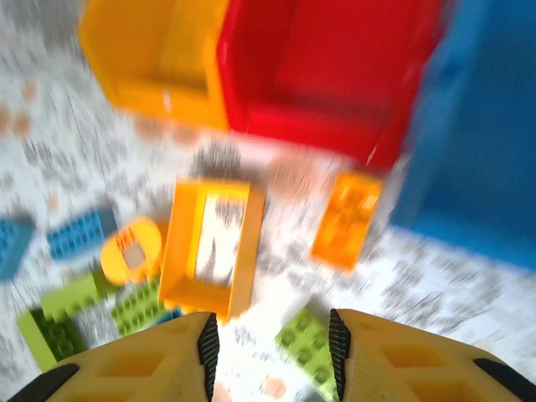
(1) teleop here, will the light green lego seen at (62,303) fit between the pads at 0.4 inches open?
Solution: no
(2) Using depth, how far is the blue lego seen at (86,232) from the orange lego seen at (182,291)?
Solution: about 4.3 inches
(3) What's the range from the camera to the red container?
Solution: about 10.1 inches
